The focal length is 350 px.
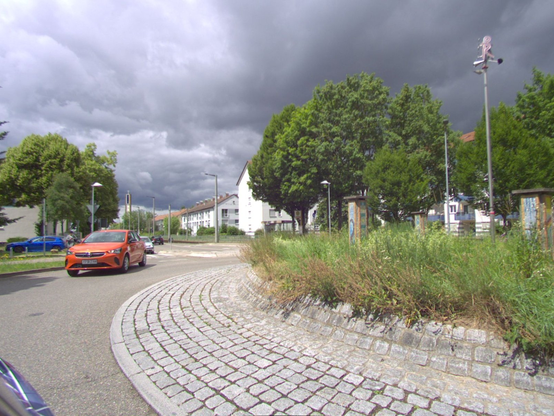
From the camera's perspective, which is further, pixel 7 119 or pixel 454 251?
pixel 7 119

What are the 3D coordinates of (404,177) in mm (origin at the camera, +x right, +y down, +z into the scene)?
(8188, -1899, 21787)

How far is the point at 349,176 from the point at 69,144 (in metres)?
35.3

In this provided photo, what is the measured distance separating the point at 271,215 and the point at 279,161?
35.5 metres

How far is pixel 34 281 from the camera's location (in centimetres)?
907

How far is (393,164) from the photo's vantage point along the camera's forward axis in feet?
73.5

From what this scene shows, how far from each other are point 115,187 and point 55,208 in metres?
25.3

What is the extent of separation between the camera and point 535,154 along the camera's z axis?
1926 centimetres

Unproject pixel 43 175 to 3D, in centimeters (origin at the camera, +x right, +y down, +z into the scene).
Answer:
(-2721, -370, 4127)

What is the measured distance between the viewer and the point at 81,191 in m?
41.2

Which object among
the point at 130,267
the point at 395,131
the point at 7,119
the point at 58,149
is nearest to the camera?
the point at 130,267

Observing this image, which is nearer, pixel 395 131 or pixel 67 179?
pixel 395 131

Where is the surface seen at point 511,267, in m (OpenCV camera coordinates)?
(3.44, 0.85, 4.95)

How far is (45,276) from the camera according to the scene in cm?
1010

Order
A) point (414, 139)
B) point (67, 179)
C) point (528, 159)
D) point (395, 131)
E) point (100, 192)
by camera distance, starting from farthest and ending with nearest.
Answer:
1. point (100, 192)
2. point (67, 179)
3. point (395, 131)
4. point (414, 139)
5. point (528, 159)

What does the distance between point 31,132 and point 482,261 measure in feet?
170

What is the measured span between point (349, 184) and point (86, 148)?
4912 centimetres

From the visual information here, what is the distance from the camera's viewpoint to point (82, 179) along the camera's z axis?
147ft

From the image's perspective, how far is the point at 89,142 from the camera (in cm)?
6040

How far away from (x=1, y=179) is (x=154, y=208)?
3731 cm

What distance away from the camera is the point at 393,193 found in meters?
22.3

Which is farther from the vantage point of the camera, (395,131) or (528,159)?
(395,131)

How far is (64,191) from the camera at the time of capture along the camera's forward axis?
39351 millimetres
